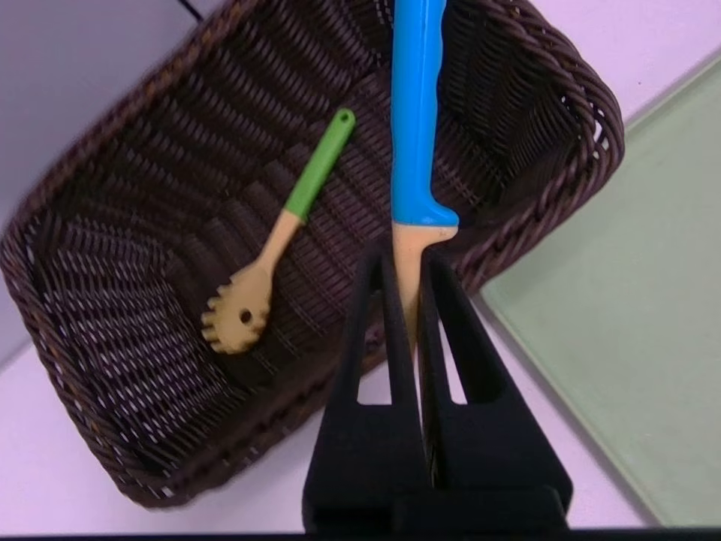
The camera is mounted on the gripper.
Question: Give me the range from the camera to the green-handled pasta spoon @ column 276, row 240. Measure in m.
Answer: Around 0.318m

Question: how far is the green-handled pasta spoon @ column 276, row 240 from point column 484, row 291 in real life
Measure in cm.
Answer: Around 13.7cm

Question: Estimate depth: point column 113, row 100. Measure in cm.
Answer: Around 27.0cm

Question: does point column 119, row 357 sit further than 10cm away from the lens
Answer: Yes

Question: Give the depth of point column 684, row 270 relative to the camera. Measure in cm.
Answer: Around 26.6cm

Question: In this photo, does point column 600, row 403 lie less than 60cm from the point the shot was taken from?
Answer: Yes

